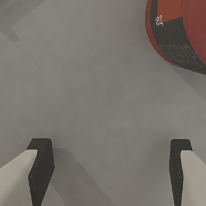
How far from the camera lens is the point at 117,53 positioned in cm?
14.3

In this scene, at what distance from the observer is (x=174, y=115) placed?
149mm

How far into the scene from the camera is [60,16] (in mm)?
140

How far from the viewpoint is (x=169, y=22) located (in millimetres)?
94

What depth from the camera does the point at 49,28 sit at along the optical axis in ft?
0.462

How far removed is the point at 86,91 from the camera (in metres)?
0.146

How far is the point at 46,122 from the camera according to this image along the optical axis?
148 mm

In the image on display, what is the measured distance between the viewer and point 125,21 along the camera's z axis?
141 millimetres

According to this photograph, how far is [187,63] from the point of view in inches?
4.00
